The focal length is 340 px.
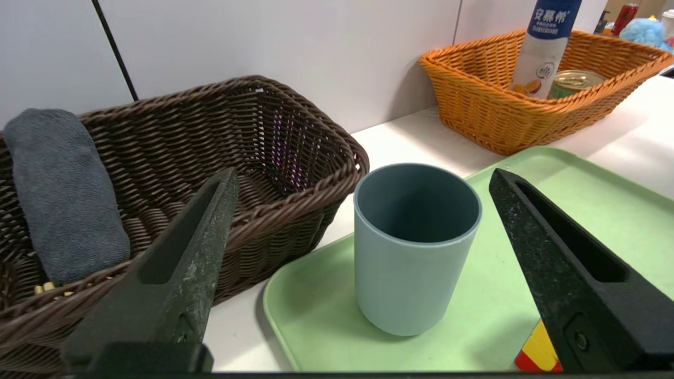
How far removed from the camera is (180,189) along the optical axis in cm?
34.4

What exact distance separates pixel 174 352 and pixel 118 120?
0.292m

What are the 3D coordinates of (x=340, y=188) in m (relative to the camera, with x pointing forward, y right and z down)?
(0.218, 0.004, 0.001)

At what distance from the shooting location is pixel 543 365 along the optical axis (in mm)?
200

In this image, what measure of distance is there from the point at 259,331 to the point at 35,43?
266 millimetres

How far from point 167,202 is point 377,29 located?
0.300 m

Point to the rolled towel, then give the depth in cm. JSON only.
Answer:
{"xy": [61, 190], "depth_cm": 23.1}

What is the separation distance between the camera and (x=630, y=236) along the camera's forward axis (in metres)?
0.295

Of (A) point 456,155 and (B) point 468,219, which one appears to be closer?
(B) point 468,219

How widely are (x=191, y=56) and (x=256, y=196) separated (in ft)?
0.468

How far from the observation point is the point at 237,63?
1.088ft

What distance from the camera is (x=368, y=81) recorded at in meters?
0.430

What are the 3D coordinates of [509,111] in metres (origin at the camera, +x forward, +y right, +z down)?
(0.353, 0.184, -0.079)

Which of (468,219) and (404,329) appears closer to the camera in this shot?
(468,219)

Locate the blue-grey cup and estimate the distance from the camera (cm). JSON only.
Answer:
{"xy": [415, 248], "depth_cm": 16.8}

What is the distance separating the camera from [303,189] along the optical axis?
0.320 metres

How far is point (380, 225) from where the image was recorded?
0.238m

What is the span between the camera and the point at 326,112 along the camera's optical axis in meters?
0.419

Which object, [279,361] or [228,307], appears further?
[228,307]
